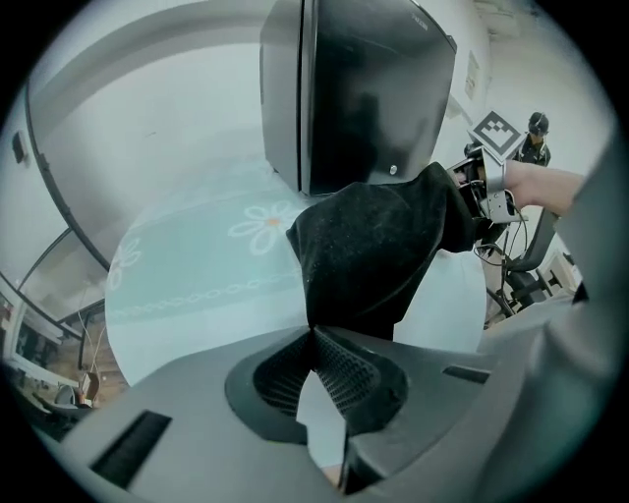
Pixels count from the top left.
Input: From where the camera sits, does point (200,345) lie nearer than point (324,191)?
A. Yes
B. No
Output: A
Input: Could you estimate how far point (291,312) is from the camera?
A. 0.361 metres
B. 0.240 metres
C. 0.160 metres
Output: C
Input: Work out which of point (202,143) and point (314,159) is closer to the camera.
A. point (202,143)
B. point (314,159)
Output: B
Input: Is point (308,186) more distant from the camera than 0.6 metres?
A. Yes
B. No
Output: B
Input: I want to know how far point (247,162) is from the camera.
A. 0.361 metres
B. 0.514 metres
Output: B
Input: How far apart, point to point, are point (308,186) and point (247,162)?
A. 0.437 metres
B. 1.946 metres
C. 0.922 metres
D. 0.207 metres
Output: A
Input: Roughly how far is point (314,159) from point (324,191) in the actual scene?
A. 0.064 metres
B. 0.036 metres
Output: A
